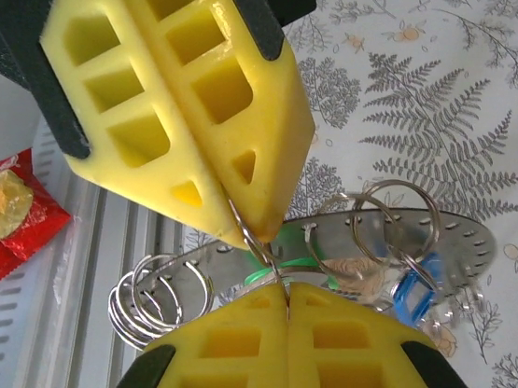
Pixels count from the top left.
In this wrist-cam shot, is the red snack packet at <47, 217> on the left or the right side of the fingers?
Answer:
left
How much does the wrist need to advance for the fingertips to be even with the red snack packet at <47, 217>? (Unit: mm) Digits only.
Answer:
161
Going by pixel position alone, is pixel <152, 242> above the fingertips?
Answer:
yes
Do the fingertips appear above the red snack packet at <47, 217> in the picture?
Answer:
no
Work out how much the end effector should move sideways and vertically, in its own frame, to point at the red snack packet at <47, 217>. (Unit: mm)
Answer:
177 left and 80 down
